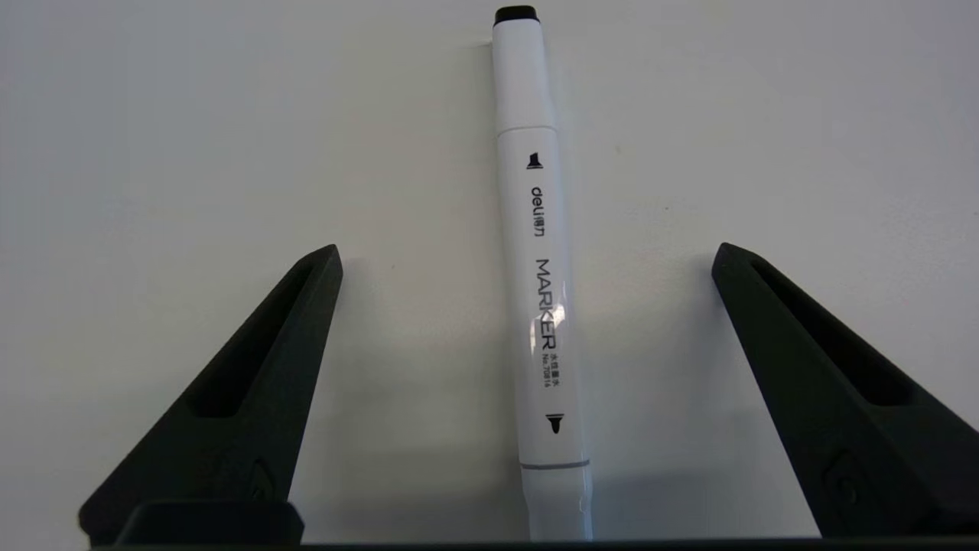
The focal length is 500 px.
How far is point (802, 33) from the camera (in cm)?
14.9
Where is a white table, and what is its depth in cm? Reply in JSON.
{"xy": [192, 138], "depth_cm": 15.4}
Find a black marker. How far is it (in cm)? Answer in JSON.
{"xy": [542, 306], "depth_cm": 12.2}
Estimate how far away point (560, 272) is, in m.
0.124
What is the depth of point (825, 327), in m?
0.087
